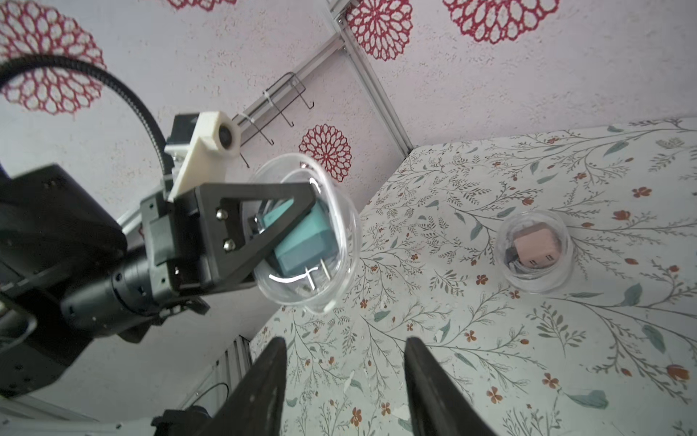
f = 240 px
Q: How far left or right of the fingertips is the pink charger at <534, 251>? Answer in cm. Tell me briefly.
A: About 23.8 centimeters to the right, I think.
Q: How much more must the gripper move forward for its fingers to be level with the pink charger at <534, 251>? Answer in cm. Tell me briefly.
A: 19.6 centimeters ahead.
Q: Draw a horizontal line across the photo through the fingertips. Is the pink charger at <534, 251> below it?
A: No.
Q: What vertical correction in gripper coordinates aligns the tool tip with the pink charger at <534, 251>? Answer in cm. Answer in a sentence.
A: Shift 9.0 centimeters down.
